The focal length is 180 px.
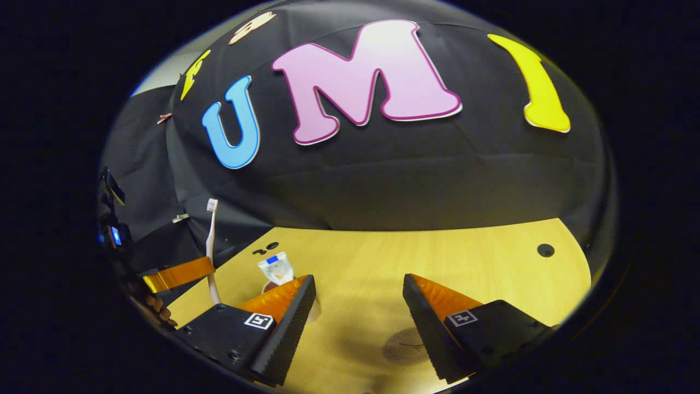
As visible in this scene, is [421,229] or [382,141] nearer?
[382,141]

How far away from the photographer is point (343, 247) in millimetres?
511

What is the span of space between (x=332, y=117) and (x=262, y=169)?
301mm

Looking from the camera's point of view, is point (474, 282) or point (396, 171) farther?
point (396, 171)

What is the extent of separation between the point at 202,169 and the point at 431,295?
3.170 ft

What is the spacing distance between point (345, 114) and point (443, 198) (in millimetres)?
308

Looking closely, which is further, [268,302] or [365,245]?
[365,245]

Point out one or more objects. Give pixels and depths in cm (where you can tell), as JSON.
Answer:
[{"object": "white toothpaste tube", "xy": [276, 269], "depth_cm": 25.6}, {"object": "cup", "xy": [316, 312], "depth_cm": 28.4}, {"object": "round coaster", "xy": [406, 346]}, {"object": "wooden table", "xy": [481, 257], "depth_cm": 30.0}]

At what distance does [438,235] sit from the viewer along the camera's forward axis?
0.431 metres

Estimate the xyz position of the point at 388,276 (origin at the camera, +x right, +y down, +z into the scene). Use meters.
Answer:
(0.082, 0.186, 0.355)

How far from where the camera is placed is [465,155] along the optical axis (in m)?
0.296

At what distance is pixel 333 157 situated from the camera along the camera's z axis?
0.398 metres

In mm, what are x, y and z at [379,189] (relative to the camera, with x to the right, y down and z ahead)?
(69, -35, 423)

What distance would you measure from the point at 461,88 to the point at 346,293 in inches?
20.80

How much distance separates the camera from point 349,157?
0.387 meters

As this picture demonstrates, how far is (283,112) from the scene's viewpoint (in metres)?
0.349

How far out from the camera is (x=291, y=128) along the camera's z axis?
373 mm

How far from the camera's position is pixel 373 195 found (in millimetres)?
441
